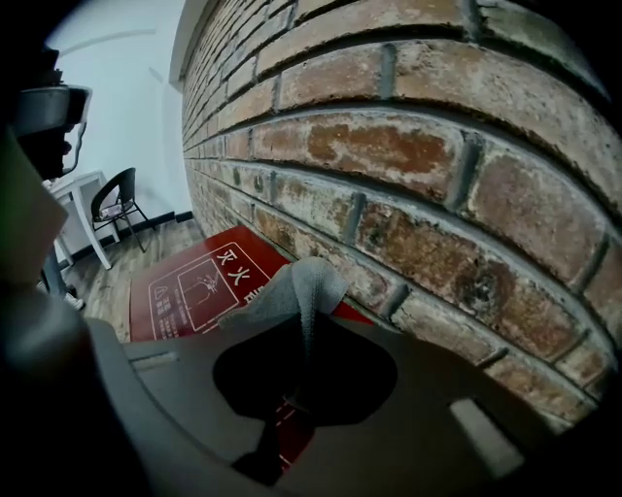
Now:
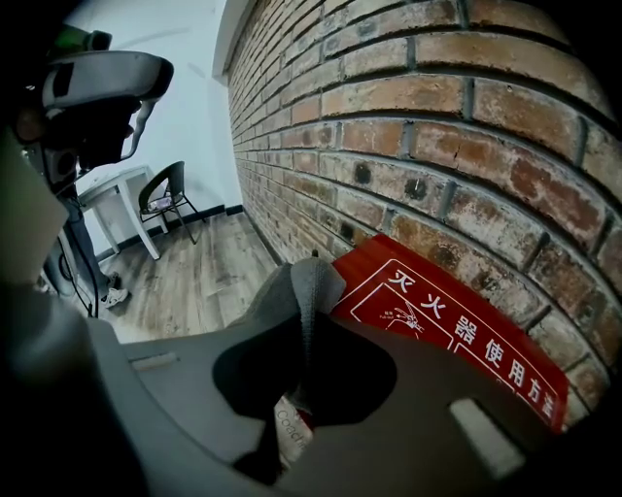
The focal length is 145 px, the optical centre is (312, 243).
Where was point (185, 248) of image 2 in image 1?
[135, 256]
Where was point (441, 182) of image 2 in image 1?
[267, 173]
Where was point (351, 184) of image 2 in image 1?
[234, 187]
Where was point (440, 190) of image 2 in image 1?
[268, 181]
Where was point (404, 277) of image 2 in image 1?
[231, 254]
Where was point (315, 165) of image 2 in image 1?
[219, 172]
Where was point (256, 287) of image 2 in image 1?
hidden
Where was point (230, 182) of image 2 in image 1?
[180, 188]
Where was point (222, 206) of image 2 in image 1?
[171, 213]
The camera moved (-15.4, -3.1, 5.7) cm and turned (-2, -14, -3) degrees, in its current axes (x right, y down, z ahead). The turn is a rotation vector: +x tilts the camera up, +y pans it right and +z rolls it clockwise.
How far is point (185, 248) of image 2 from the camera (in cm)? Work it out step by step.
Same point in image 1: (135, 256)
Lens distortion: too large to triangulate
Depth ≈ 103.7 cm
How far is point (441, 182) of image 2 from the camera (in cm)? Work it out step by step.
Same point in image 1: (267, 173)
Lens distortion: too large to triangulate
Depth ≈ 12.5 cm
